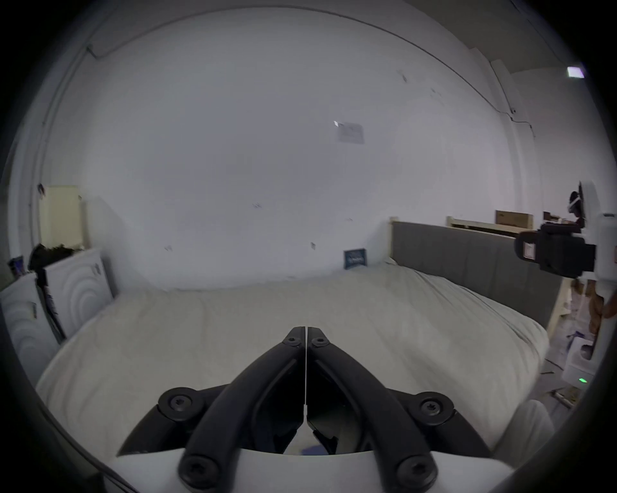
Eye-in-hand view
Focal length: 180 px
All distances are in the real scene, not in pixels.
Distance (the spot at pixel (367,359), the spot at pixel (415,170)): 1526 millimeters
depth excess of the spot at pixel (279,205) over the spot at pixel (367,359): 675 millimeters
distance between the spot at pixel (258,266) and the spot at pixel (279,205): 410 millimeters
the spot at pixel (258,266) depth: 1142 millimeters
nearest to cam (the spot at pixel (371,213)|the spot at pixel (405,284)): The spot at pixel (405,284)
